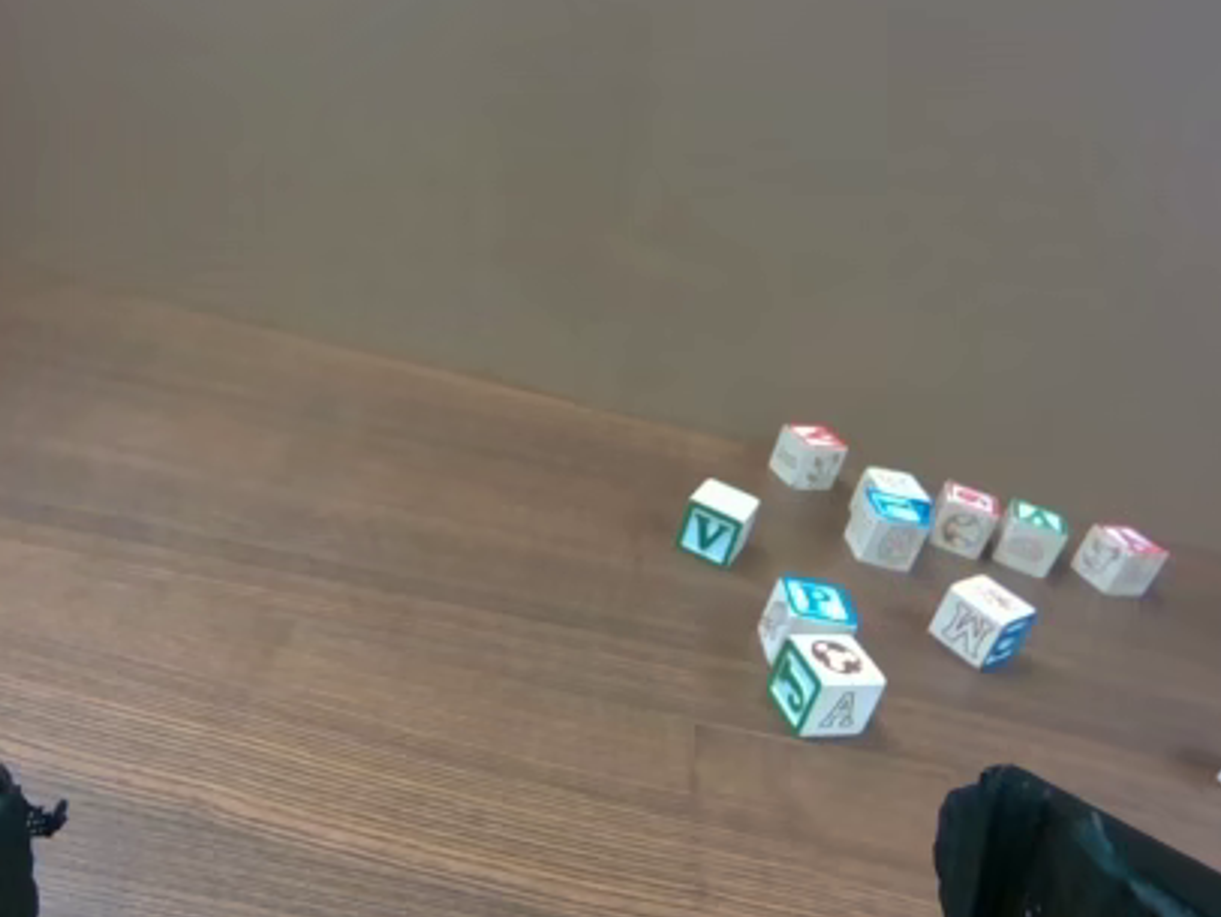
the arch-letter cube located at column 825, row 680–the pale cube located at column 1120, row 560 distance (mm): 284
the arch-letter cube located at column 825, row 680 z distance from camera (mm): 377
